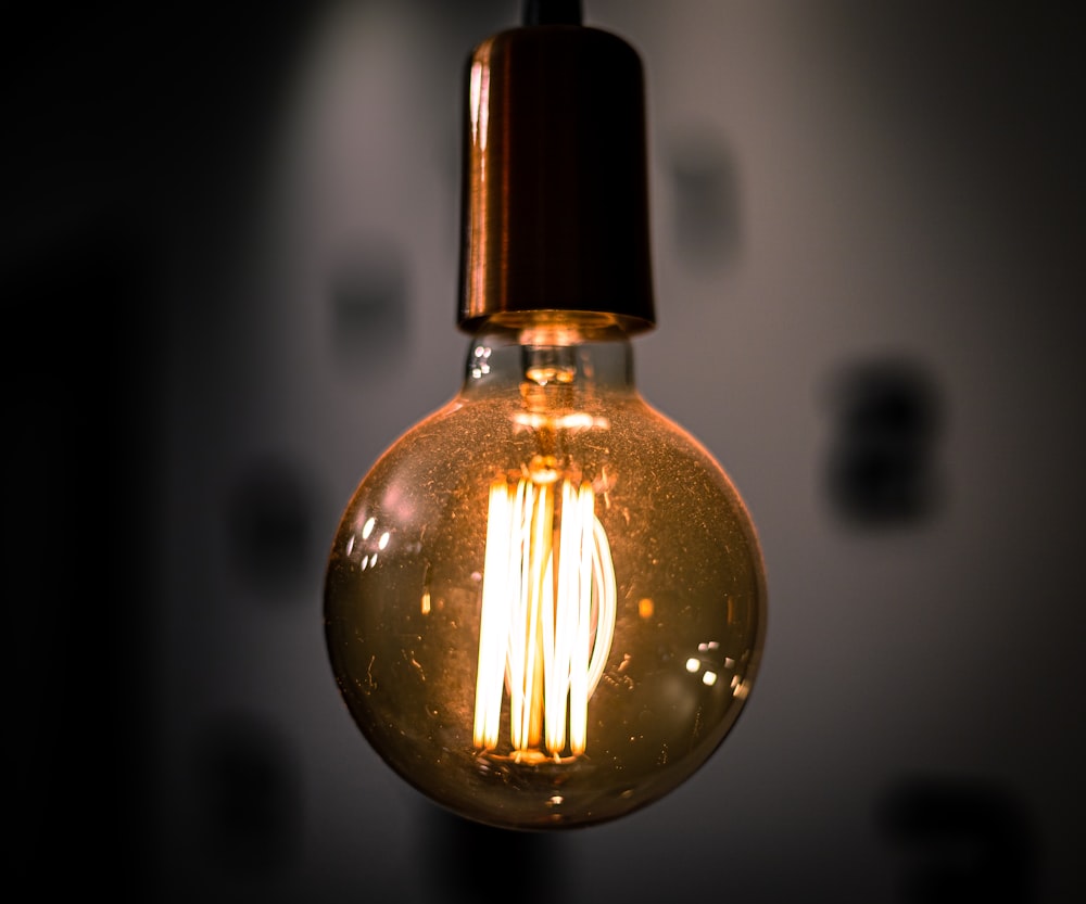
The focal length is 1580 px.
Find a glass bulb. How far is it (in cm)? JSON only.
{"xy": [546, 590], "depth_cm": 33.2}
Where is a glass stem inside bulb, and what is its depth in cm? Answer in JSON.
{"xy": [544, 586], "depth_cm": 33.3}
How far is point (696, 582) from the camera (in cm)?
32.8
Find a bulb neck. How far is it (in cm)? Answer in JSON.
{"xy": [551, 359], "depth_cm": 35.7}
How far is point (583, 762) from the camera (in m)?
0.33
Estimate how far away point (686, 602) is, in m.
0.33
